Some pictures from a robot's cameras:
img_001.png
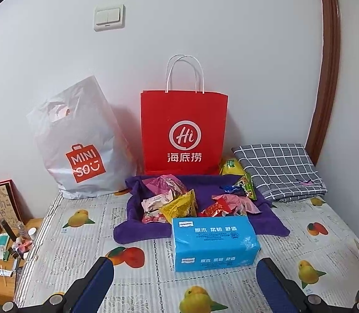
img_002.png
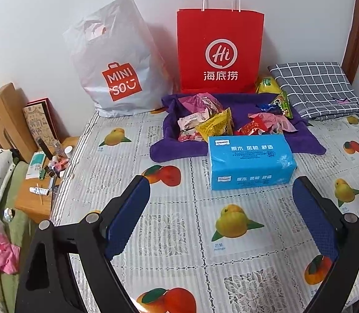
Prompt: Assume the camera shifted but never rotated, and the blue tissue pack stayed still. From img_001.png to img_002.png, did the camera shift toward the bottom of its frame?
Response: yes

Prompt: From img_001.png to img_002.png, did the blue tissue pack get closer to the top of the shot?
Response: yes

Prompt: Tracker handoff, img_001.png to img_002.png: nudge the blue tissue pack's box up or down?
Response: up

